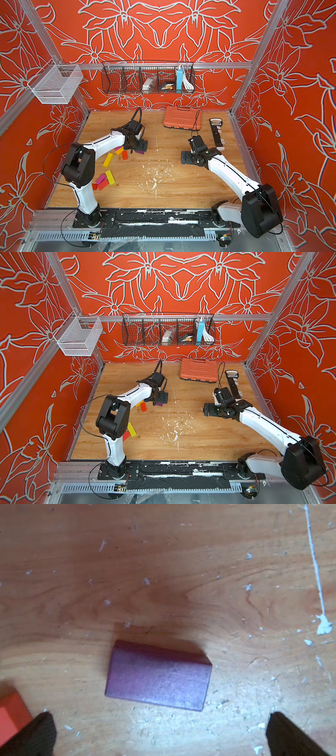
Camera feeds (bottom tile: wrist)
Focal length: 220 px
How much further along its pointing direction must the tool tip go to reach the level of the small purple block at x=158, y=675, in cm? A rough figure will do.
Answer: 3 centimetres
